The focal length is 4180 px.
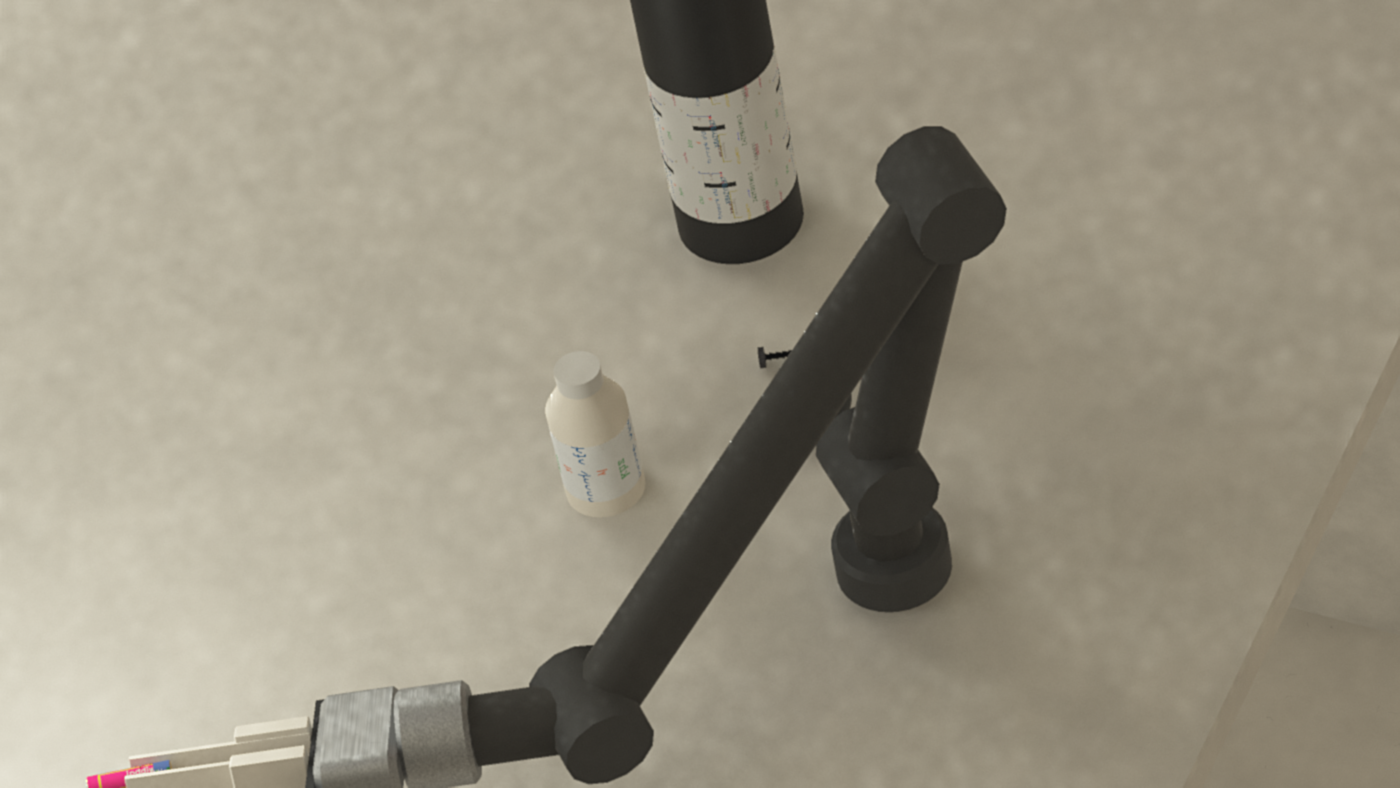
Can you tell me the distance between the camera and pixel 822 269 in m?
2.842

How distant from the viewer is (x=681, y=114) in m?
2.764

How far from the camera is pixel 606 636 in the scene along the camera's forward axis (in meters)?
2.461

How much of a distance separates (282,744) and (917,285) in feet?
1.531

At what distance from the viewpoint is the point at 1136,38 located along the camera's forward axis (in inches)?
116.35

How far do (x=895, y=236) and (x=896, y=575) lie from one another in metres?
0.266

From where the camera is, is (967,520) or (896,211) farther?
(967,520)

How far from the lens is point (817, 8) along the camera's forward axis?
3027mm

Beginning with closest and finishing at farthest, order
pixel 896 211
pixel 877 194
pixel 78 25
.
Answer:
pixel 896 211, pixel 877 194, pixel 78 25

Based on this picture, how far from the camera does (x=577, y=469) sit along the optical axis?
2.685m

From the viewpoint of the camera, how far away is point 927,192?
2413 millimetres

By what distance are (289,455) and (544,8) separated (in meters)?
0.455

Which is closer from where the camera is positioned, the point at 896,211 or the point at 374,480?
the point at 896,211

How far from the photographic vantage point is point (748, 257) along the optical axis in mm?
2853

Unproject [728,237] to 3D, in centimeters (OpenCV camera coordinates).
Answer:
(1.9, -10.6, 284.0)

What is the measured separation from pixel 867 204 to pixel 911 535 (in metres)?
0.355

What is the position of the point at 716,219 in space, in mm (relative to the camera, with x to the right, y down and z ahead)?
(11, -118, 2829)
